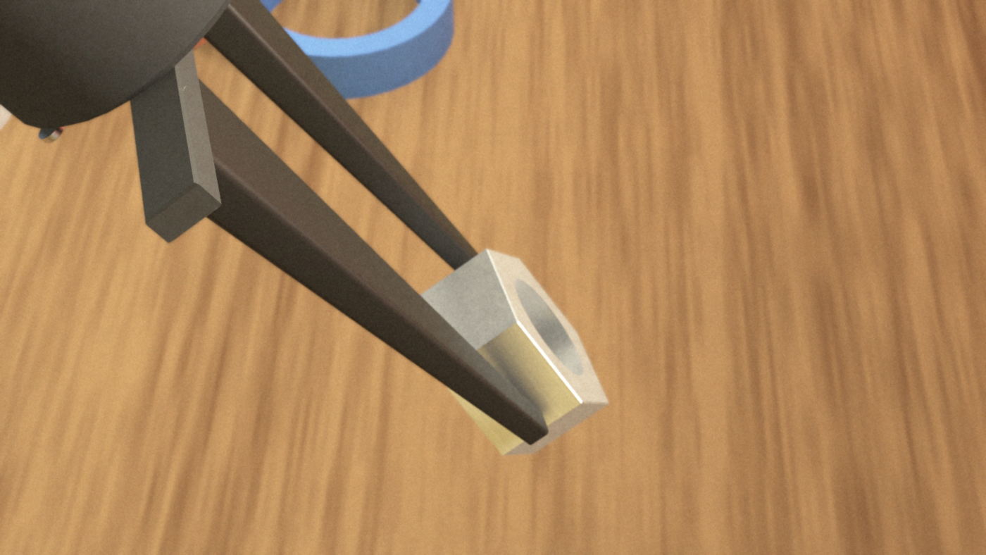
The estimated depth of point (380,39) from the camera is 737mm.
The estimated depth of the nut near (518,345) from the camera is 345mm.
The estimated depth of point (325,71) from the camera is 735mm.
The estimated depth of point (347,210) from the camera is 697mm.
